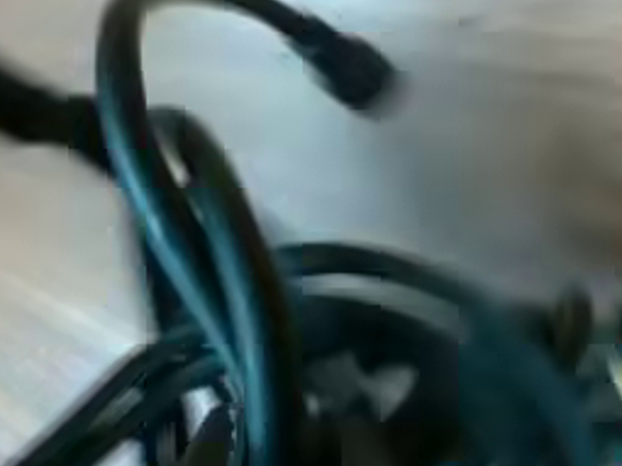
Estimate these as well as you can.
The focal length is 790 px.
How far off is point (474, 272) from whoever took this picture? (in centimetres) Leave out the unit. 24.2
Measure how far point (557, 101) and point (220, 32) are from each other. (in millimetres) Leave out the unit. 124
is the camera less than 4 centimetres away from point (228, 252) No.
